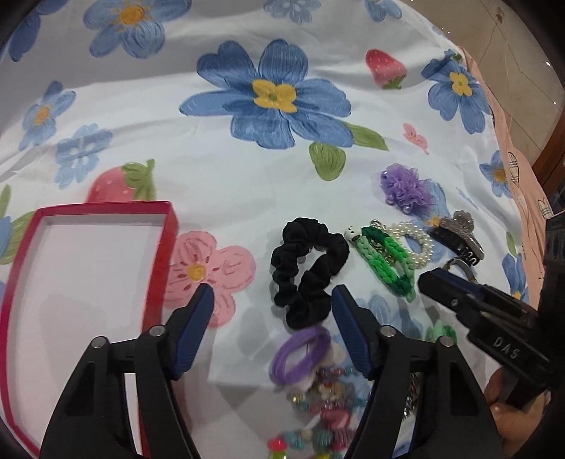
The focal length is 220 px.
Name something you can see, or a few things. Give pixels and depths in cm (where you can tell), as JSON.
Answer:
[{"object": "black scrunchie", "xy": [308, 270]}, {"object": "empty red box", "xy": [161, 278], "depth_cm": 14.3}]

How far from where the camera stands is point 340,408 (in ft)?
0.372

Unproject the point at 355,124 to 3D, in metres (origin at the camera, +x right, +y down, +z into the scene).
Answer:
(0.143, -0.184, 0.322)

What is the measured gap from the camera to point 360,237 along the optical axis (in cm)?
19.1

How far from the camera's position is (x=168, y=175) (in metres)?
0.200

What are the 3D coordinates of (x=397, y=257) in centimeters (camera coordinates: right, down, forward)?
(11.8, 2.4, 18.2)

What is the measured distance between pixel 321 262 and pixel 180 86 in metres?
0.326

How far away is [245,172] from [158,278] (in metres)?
0.134

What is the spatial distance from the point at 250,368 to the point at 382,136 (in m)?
0.388

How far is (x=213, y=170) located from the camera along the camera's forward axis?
8.36 inches

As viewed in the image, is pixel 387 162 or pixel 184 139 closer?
pixel 184 139

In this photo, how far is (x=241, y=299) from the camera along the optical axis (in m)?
0.156

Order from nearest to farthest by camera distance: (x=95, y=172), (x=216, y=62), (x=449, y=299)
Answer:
(x=449, y=299), (x=95, y=172), (x=216, y=62)

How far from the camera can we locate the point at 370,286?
0.570 feet

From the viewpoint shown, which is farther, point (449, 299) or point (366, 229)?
point (366, 229)

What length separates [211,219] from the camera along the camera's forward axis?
0.612 ft

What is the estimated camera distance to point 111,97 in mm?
222

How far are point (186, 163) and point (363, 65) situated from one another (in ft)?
1.350
